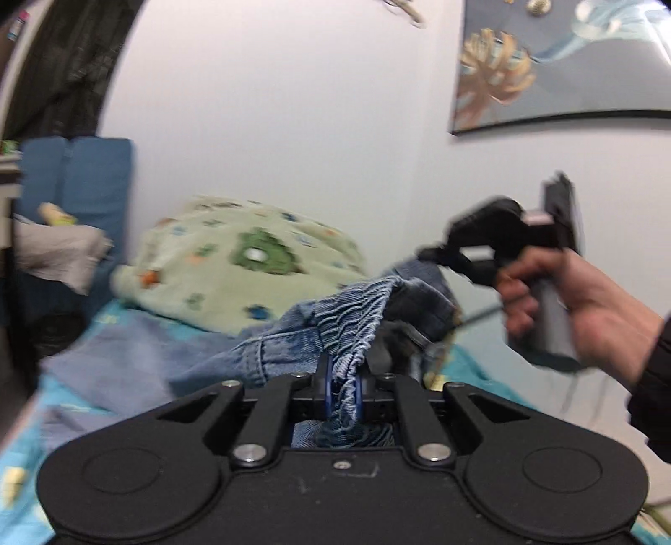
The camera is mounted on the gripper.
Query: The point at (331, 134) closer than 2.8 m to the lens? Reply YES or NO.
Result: YES.
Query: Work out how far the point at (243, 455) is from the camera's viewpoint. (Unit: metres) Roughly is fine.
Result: About 0.06 m.
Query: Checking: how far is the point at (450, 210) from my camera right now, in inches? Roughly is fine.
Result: About 42 in.
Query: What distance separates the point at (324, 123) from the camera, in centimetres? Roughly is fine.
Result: About 119 cm.
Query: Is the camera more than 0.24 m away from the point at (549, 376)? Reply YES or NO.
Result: YES.
